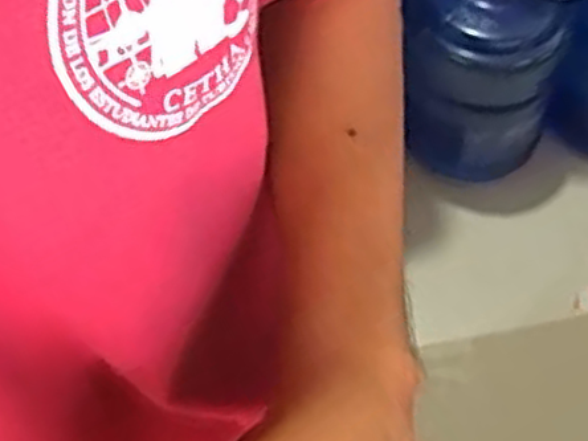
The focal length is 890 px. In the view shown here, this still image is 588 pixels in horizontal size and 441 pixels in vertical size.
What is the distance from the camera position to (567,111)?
1380 millimetres

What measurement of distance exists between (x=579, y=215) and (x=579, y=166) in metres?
0.101

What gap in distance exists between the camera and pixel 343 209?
1.121 feet

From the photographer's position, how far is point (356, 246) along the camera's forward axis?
1.104 ft

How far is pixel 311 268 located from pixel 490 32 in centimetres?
95.1

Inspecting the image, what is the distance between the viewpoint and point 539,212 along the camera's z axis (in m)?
1.468

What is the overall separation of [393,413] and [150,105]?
0.136m

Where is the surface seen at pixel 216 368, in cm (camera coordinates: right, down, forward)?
(-2.8, 5.5, 35.2)

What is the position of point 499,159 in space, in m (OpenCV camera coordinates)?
(0.312, -0.092, 1.305)

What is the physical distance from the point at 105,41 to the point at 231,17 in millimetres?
44

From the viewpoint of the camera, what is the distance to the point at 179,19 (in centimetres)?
23.4

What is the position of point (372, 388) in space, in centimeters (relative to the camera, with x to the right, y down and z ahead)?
(2.8, 5.6, 30.5)

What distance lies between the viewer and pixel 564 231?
1440 mm

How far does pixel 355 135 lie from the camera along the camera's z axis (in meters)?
0.358

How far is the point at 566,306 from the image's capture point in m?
1.384

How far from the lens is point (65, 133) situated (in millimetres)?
222

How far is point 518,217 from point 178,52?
1293mm
